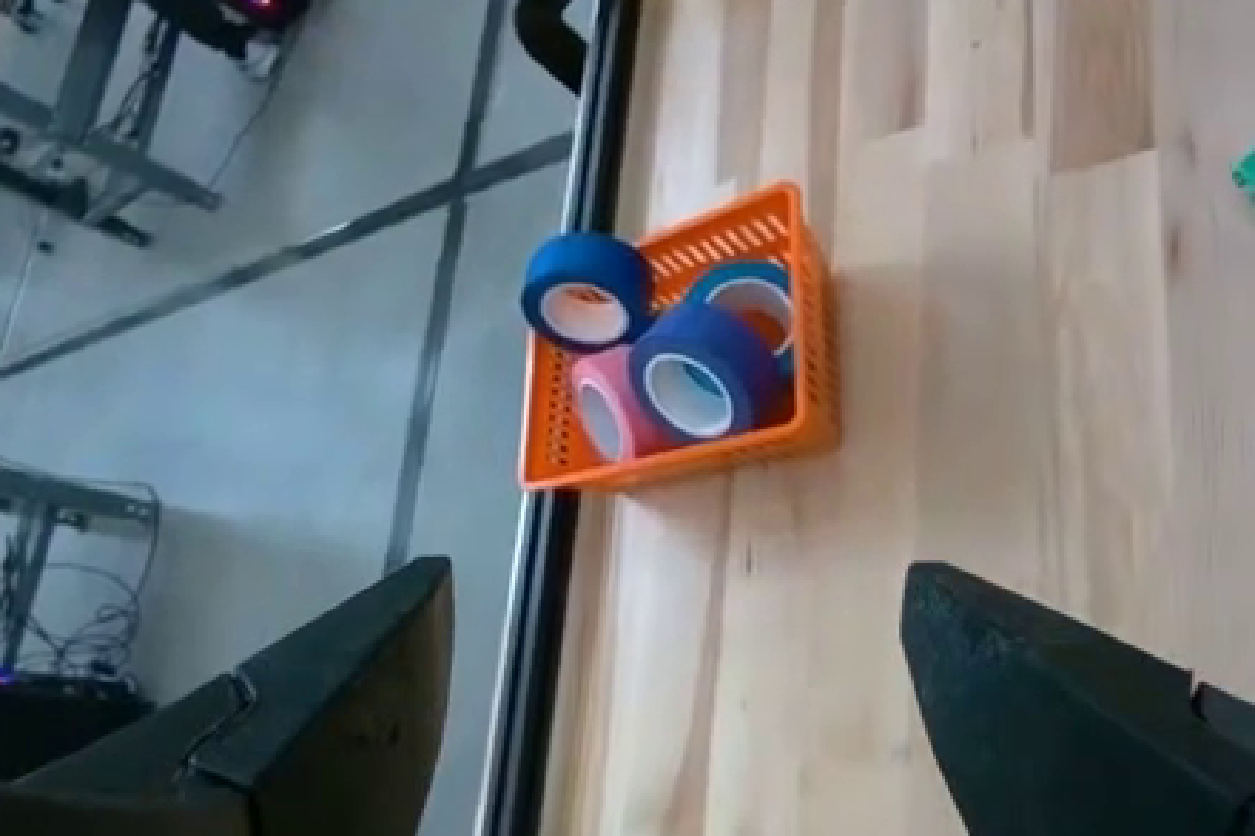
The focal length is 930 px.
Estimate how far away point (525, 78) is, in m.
2.182
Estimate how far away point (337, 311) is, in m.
2.467
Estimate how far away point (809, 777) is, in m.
0.365
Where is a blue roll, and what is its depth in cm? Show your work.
Location: (584, 299)
Endpoints: (522, 294), (650, 294)
Size in the image = 650 - 522 = 128 px
Real size: about 6.0 cm
Depth = focal length * real size / size in the image = 930 * 6.0 / 128 = 43.6 cm
